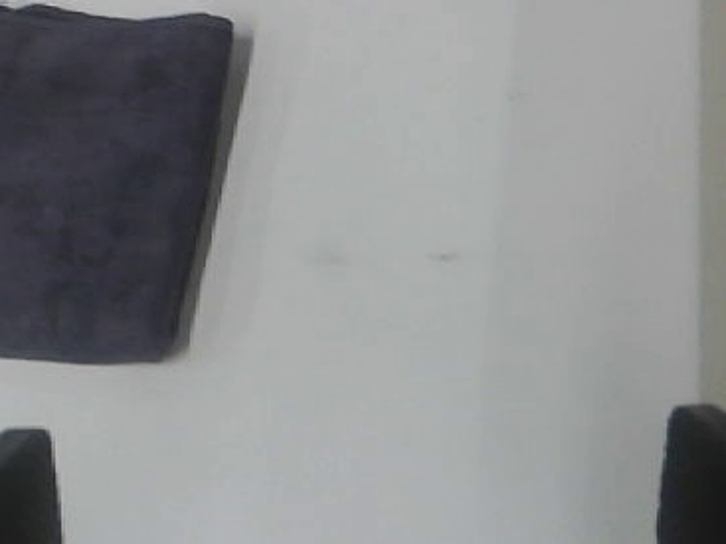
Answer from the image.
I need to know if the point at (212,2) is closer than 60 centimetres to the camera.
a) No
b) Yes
b
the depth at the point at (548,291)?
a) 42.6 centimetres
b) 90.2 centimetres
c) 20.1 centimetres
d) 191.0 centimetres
a
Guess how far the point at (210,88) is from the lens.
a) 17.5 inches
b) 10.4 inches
a
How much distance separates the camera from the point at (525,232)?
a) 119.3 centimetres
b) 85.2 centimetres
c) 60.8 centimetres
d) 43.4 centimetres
d
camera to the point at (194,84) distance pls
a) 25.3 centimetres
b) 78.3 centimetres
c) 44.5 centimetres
c
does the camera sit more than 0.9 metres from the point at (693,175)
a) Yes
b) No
b
